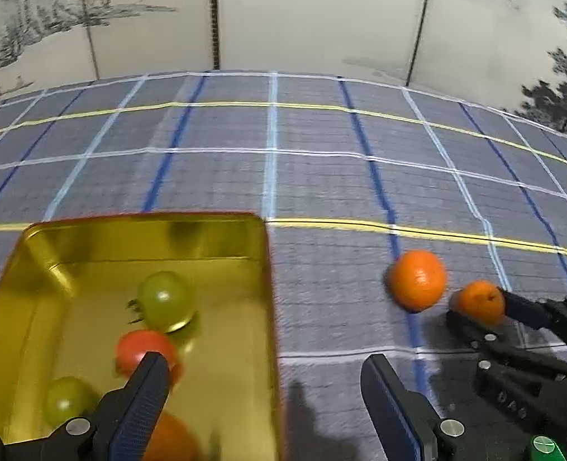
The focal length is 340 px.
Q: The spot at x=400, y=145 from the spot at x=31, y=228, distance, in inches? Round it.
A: 15 inches
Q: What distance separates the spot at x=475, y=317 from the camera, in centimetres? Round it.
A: I'd estimate 20 centimetres.
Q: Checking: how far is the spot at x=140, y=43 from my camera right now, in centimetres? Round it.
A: It's 81 centimetres away.
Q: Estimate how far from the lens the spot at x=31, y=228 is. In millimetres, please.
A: The spot at x=31, y=228 sits about 193 millimetres away.
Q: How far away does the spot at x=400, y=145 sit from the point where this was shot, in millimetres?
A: It's 379 millimetres away.
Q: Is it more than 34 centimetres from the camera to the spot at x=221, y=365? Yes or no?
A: no
